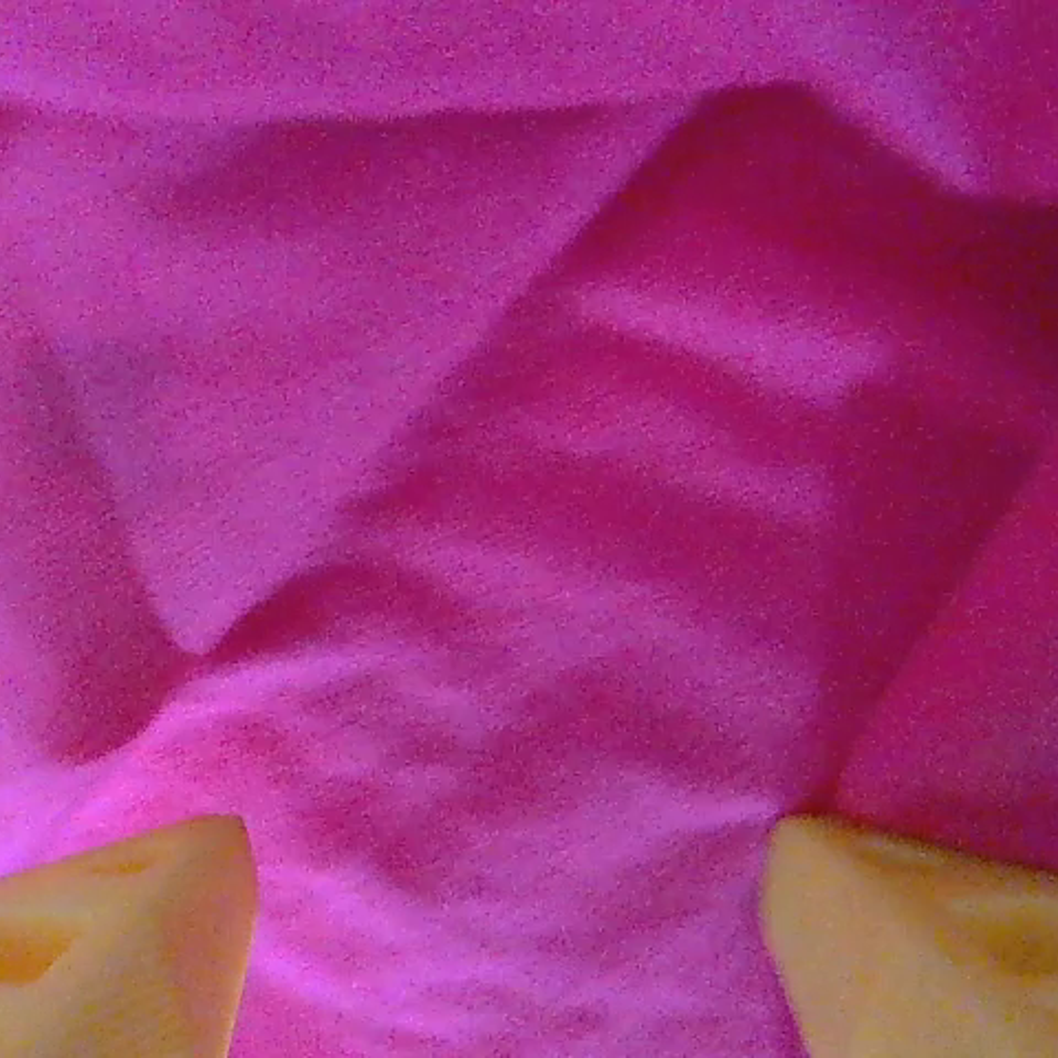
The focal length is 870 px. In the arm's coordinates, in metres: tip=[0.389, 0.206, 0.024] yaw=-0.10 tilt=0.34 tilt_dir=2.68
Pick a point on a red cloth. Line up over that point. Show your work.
Red cloth: pixel (490, 446)
Going straight down, the gripper lands at: (527, 831)
Gap right in the picture ≈ -0.003 m
Gap up in the picture ≈ 0.045 m
Picture right, in the arm's axes = (cos(yaw), sin(yaw)) = (cos(-0.10), sin(-0.10)) = (0.995, -0.100)
Picture up, in the arm's axes = (-sin(yaw), cos(yaw)) = (0.100, 0.995)
Move = gap right · picture right + gap up · picture up = -0.003 · (0.995, -0.100) + 0.045 · (0.100, 0.995) = (0.002, 0.045) m
Target = tip + move = (0.389, 0.206) + (0.002, 0.045) = (0.391, 0.251) m
Length of the move = √(0.002² + 0.045²) = 0.045 m
Already lined up (within 0.02 m)? 0.045 ≥ 0.02, so no
